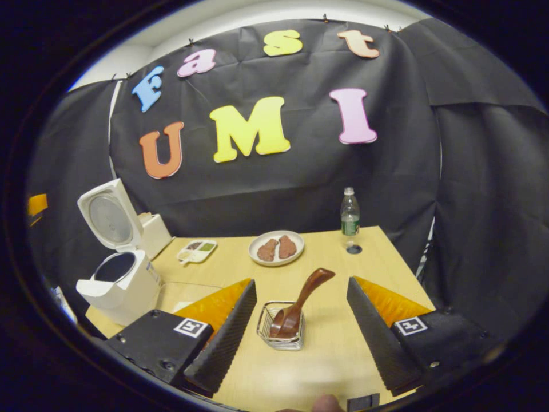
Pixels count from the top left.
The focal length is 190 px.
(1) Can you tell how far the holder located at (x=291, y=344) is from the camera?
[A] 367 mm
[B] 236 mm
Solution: [B]
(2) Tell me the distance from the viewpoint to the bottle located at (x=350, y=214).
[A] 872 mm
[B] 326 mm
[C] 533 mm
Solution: [C]
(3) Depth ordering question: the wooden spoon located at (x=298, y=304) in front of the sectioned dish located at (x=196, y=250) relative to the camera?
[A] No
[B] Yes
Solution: [B]
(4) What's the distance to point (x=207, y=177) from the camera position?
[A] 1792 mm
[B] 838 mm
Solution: [B]
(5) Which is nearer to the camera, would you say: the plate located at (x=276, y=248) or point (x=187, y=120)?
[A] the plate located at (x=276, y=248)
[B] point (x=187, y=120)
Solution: [A]
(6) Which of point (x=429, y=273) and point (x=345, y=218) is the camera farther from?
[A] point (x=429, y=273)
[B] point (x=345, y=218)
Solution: [A]
